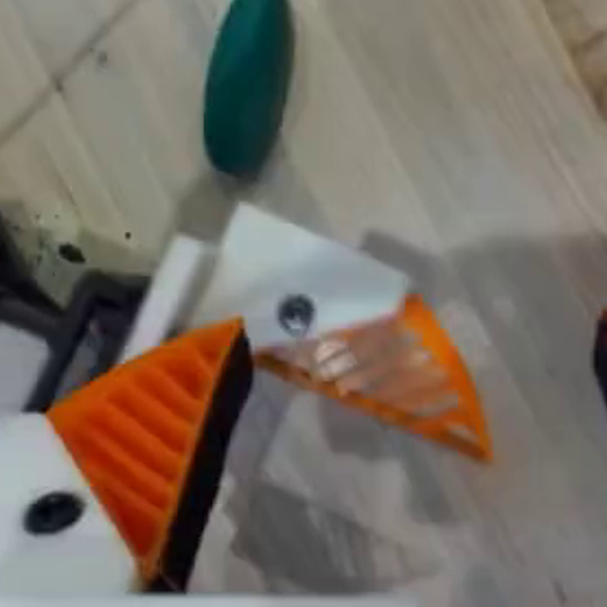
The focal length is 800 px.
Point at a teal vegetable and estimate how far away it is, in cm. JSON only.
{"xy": [253, 53], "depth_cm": 36.4}
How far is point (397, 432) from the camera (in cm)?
39.5
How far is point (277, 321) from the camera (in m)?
0.215
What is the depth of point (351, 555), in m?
0.403
